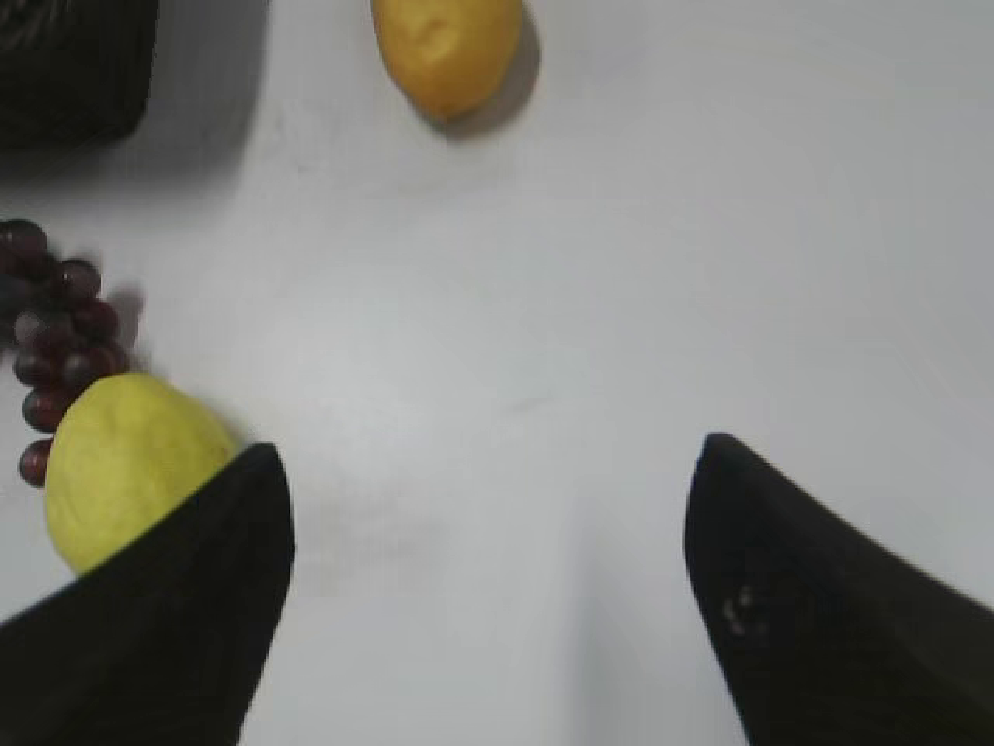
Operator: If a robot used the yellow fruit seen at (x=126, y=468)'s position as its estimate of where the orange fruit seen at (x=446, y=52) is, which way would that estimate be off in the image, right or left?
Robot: Left
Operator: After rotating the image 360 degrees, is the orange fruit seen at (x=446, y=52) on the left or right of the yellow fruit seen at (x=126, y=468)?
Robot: Right
